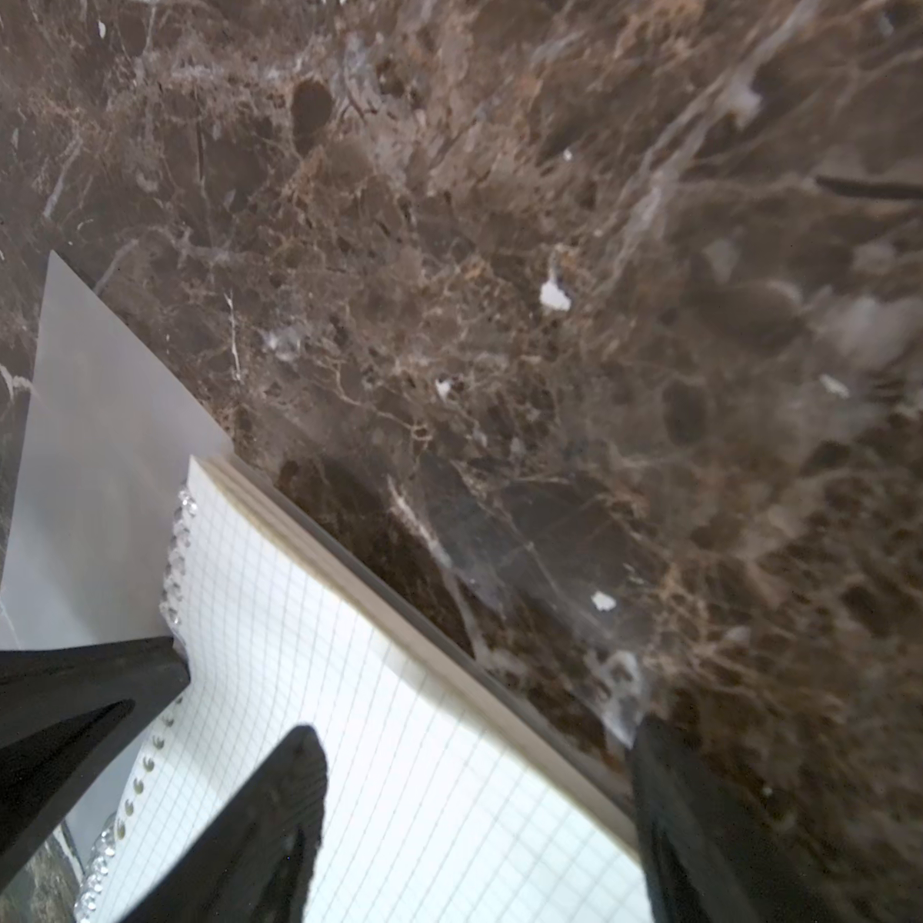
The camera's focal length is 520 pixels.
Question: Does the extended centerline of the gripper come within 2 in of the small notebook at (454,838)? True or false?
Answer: True.

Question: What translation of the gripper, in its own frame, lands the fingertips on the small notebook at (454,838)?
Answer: Left 0.2 in, down 1.5 in and forward 0.3 in.

